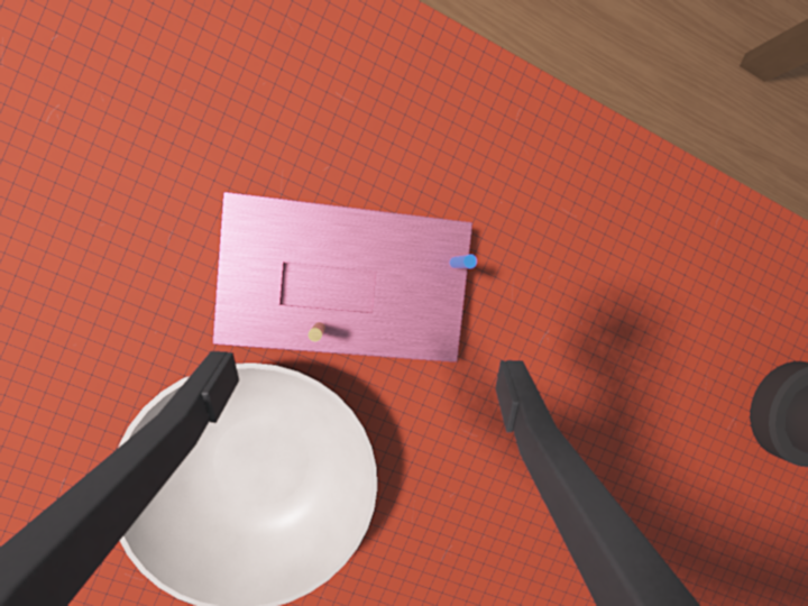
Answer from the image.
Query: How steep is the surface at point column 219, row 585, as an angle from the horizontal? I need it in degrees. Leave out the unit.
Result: 60
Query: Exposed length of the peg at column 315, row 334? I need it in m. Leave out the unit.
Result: 0.03
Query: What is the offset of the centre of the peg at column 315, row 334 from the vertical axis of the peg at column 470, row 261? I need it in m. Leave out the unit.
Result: 0.11
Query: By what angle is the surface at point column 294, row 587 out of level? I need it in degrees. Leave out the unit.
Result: 66
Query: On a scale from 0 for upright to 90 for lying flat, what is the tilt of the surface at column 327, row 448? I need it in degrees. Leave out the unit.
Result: 59
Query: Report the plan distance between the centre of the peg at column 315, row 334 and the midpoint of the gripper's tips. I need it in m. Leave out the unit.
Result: 0.03
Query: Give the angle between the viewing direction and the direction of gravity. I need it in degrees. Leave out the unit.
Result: 8
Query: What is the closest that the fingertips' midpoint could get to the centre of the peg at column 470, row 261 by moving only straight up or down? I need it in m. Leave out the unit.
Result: 0.08
